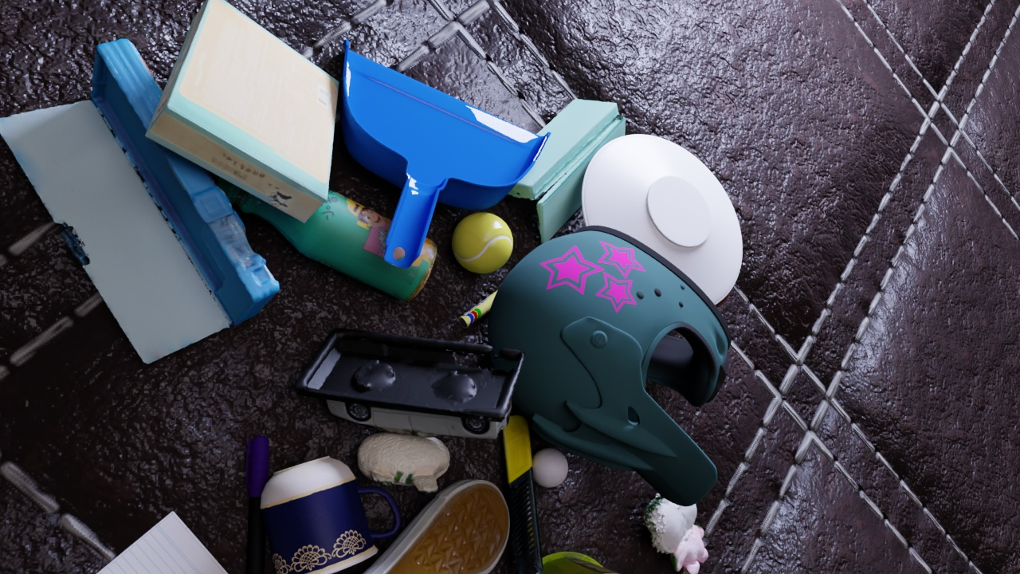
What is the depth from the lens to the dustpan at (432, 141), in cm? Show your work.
Opposite edges: (344, 42), (549, 137)
Physical size across the line of sight ≈ 22.7 cm
Size in the image = √((549 − 344)² + (137 − 42)²) = 226 px
Focal length ≈ 730 px
Distance = focal length × physical size ÷ size in the image = 730 × 22.7 ÷ 226 = 73.3 cm
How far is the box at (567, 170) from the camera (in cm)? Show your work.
Opposite edges: (618, 108), (540, 237)
Physical size across the line of sight ≈ 18.1 cm
Size in the image = √((618 − 540)² + (237 − 108)²) = 151 px
Distance = focal length × physical size ÷ size in the image = 730 × 18.1 ÷ 151 = 87.5 cm
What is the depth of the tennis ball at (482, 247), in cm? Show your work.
Opposite edges: (482, 211), (482, 274)
Physical size across the line of sight ≈ 6.7 cm
Size in the image = 274 − 211 = 63 px
Distance = focal length × physical size ÷ size in the image = 730 × 6.7 ÷ 63 = 77.6 cm
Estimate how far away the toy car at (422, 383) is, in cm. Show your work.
Opposite edges: (299, 376), (511, 399)
Physical size across the line of sight ≈ 19.5 cm
Size in the image = √((511 − 299)² + (399 − 376)²) = 213 px
Distance = focal length × physical size ÷ size in the image = 730 × 19.5 ÷ 213 = 66.8 cm
